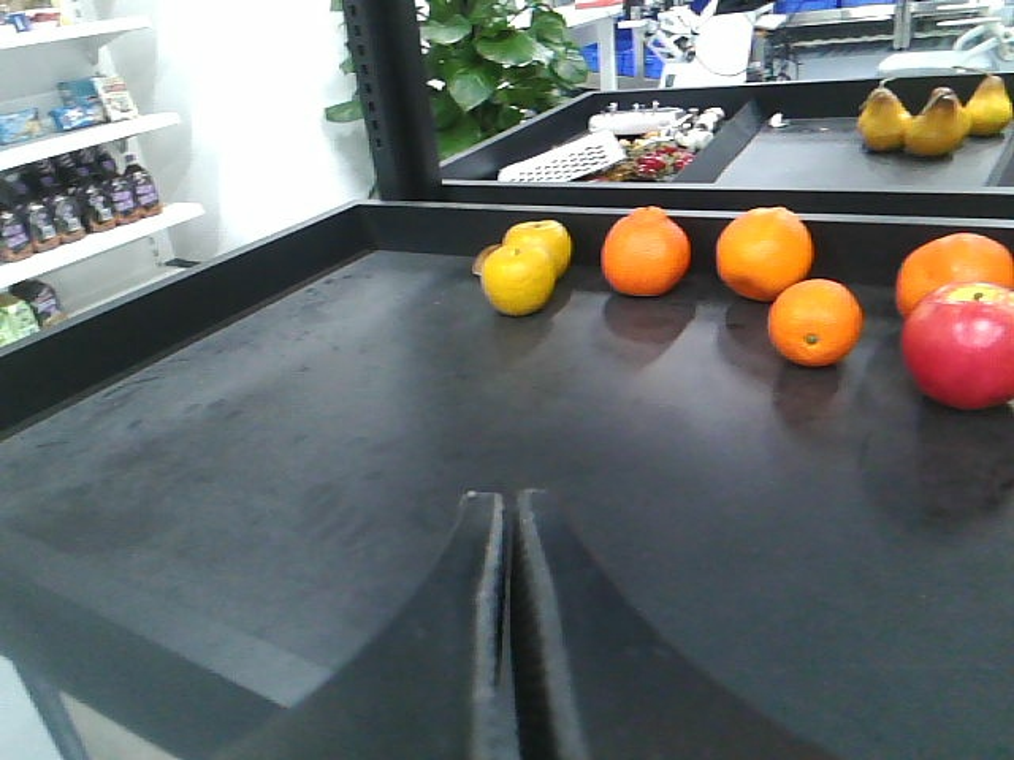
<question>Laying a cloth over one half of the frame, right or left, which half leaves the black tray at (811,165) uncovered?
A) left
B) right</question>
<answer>A) left</answer>
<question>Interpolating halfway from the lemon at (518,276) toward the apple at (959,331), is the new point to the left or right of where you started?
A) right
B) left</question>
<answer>A) right</answer>
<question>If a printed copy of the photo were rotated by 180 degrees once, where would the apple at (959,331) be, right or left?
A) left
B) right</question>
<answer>A) left</answer>
